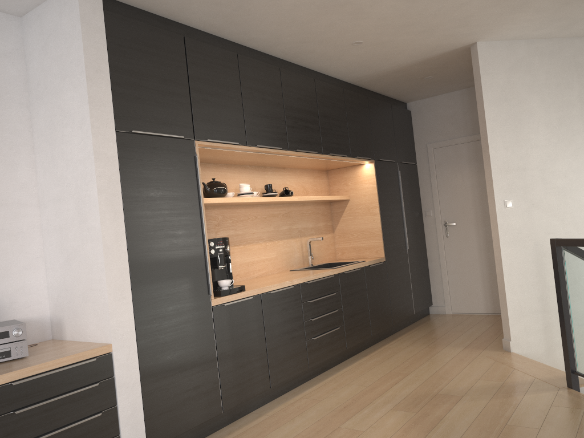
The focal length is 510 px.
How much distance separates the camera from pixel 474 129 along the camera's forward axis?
5.99 meters

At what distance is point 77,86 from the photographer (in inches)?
108

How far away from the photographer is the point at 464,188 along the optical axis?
6086mm

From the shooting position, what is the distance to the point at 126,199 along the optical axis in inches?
112

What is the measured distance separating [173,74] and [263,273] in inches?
82.4

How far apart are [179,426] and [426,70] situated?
3999mm

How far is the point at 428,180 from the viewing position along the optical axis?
6347mm

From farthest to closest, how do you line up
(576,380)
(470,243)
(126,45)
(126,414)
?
(470,243) > (576,380) > (126,45) > (126,414)

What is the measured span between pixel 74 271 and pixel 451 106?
15.9 feet

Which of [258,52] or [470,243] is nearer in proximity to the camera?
[258,52]

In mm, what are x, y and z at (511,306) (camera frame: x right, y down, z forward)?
(1888, 754, 4354)

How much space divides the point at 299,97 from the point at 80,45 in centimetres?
204

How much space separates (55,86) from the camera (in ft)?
9.45

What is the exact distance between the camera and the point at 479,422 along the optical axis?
2.99m

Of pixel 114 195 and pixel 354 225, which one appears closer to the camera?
pixel 114 195

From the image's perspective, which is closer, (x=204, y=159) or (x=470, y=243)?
(x=204, y=159)

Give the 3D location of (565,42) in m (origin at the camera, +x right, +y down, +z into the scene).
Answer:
(2.45, -1.58, 4.53)

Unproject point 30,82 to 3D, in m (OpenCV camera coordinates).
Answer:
(-1.57, -0.82, 3.03)

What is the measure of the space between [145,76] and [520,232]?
10.9 ft

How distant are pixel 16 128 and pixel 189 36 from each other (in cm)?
125

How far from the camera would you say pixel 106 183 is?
108 inches

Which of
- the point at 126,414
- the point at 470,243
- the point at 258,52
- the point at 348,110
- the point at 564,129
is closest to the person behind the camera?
the point at 126,414

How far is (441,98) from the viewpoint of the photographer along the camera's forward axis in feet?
20.4
